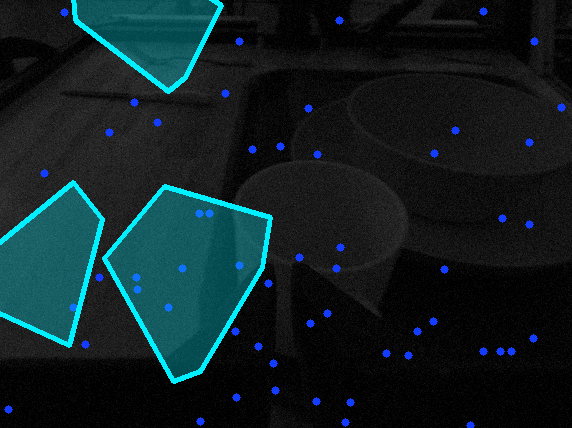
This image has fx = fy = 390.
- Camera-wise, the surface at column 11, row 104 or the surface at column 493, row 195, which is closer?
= surface at column 493, row 195
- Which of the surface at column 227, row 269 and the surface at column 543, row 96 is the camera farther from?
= surface at column 543, row 96
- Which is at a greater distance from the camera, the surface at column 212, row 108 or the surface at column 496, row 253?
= surface at column 212, row 108
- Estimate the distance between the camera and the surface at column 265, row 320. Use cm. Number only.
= 7.2
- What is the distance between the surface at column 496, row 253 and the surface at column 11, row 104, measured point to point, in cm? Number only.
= 58.3
